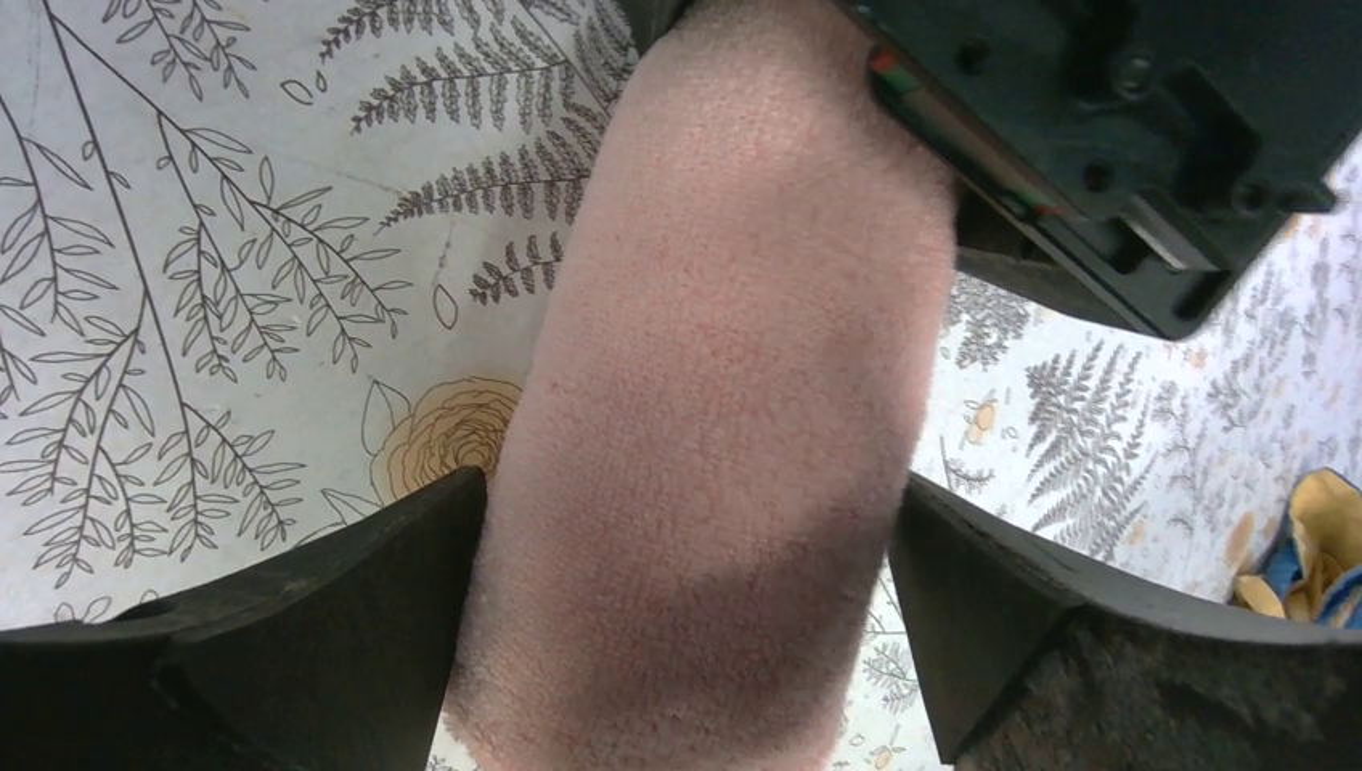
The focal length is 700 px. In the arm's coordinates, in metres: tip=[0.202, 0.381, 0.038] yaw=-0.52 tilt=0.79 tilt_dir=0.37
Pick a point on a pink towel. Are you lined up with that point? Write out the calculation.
Pink towel: at (702, 473)
Going straight down, the gripper lands at: (683, 474)
Gap right in the picture ~ -0.016 m (as if seen from straight overhead; perspective puts the point's pixel right of the landing spot)
Gap up in the picture ~ 0.016 m
Picture right, in the arm's axes = (cos(yaw), sin(yaw)) = (cos(-0.52), sin(-0.52)) = (0.868, -0.497)
Picture up, in the arm's axes = (-sin(yaw), cos(yaw)) = (0.497, 0.868)
Move = gap right * picture right + gap up * picture up = -0.016 * (0.868, -0.497) + 0.016 * (0.497, 0.868) = (-0.006, 0.022) m
Goal = tip + move = (0.202, 0.381) + (-0.006, 0.022) = (0.196, 0.403) m
Length of the move = sqrt((-0.006)**2 + 0.022**2) = 0.023 m
Lined up (within 0.02 m)? 0.023 >= 0.02, so no
